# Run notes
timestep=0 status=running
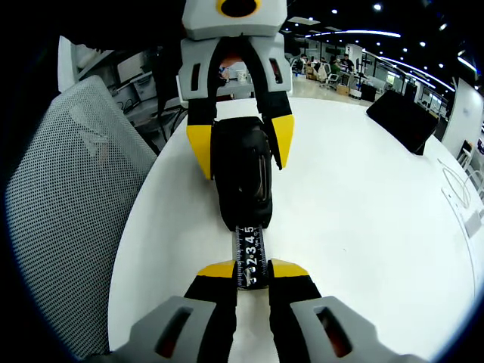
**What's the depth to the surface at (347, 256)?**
roughly 11.8 cm

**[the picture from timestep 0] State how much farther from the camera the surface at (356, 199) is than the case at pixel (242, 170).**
roughly 5.1 cm

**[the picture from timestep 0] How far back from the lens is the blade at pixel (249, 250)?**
roughly 12.3 cm

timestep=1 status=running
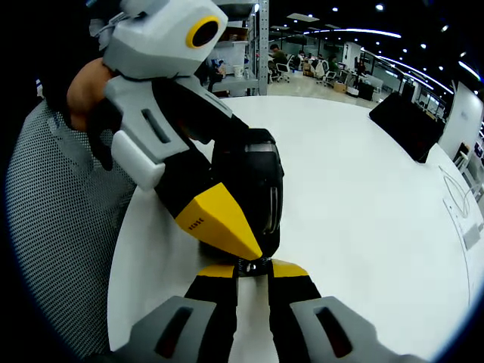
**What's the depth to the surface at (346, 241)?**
roughly 12.9 cm

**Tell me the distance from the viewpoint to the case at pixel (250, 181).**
roughly 8.7 cm

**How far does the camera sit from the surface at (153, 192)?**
roughly 17.7 cm

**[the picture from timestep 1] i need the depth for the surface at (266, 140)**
roughly 9.6 cm

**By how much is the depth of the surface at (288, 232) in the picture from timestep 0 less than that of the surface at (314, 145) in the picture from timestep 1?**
9.4 cm

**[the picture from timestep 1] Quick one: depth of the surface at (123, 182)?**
roughly 18.2 cm

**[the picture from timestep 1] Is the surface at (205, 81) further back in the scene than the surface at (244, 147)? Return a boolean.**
true

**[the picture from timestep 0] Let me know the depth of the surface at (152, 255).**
roughly 12.8 cm

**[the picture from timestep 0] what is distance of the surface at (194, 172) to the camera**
roughly 21.1 cm

